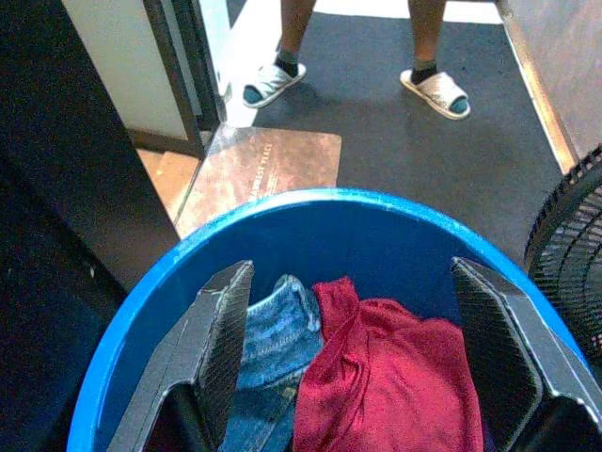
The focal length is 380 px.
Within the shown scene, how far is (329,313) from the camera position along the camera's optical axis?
373 mm

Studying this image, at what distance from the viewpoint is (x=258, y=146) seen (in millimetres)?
1119

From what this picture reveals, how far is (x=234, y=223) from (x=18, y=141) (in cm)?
14.4

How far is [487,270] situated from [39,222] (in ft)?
0.778

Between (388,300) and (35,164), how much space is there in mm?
316

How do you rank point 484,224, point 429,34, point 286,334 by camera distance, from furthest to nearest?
point 429,34 → point 484,224 → point 286,334

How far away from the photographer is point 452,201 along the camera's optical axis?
101.1 cm

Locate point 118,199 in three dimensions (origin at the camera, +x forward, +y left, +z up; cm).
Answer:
(29.5, 14.1, 2.3)

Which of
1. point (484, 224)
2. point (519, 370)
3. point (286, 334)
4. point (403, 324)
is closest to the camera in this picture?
point (519, 370)

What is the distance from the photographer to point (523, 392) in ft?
0.236

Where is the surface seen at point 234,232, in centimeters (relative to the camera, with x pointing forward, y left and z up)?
(30.6, 5.5, -0.2)

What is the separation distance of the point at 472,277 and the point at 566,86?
4.172ft

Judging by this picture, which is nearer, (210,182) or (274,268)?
(274,268)

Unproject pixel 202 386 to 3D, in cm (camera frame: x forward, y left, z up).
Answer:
(7.3, 1.9, -2.9)

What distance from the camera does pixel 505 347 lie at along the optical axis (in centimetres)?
7.9

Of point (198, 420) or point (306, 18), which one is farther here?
point (306, 18)

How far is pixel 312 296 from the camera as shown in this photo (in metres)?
0.383

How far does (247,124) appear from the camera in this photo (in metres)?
1.172

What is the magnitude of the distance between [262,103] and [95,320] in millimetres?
1070

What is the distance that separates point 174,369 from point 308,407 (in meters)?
0.283

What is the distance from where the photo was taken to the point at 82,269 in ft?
0.899

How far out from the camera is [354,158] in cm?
109.9

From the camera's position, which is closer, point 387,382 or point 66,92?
point 66,92
